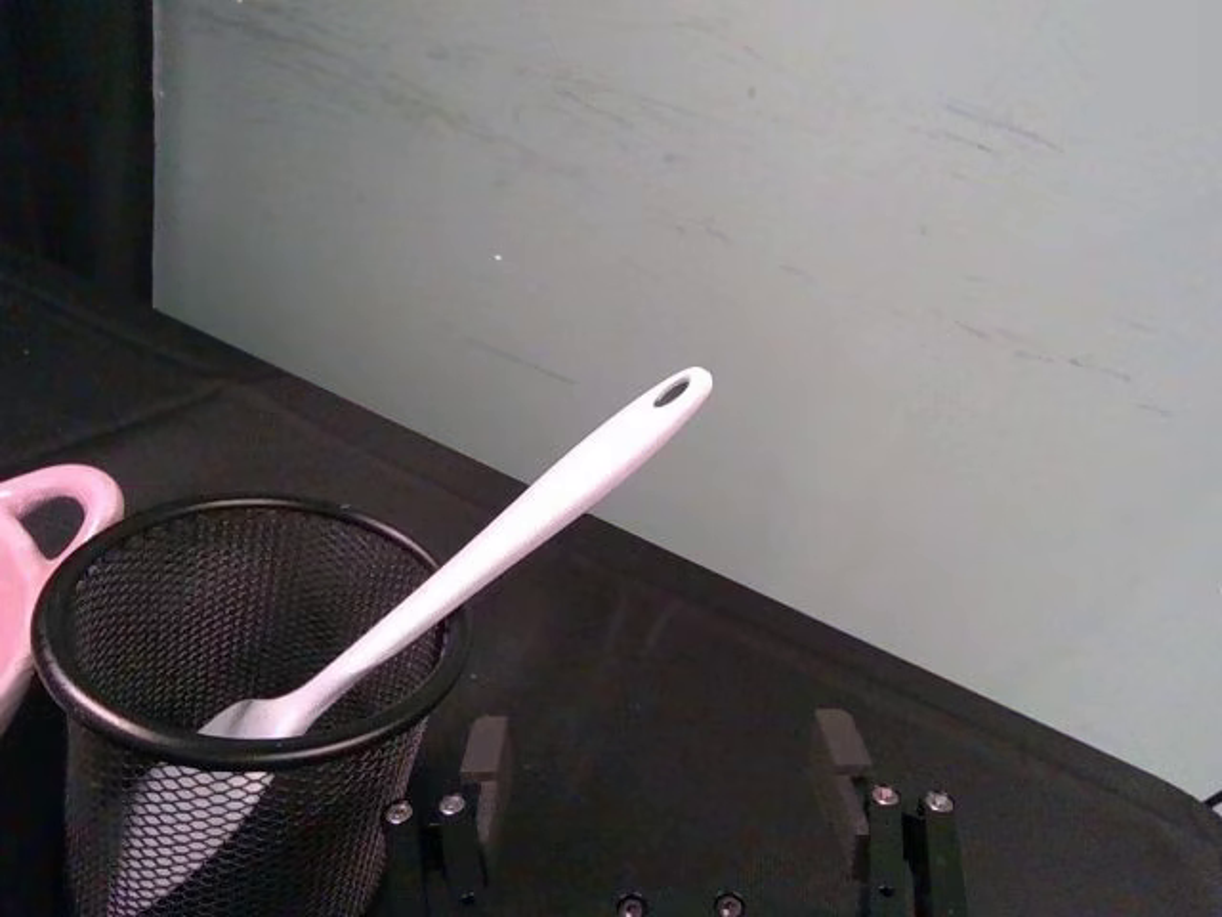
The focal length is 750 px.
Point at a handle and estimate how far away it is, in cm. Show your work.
Position in the image: (604, 459)
Endpoints: (309, 702), (707, 375)
Apparent size = √((707 - 309)² + (702 - 375)²) = 515 px
Actual size ≈ 13.3 cm
Distance = focal length · actual size / apparent size = 750 · 13.3 / 515 = 19.4 cm
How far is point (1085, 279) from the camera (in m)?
0.586
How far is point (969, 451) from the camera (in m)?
0.662
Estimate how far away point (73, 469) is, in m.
0.235
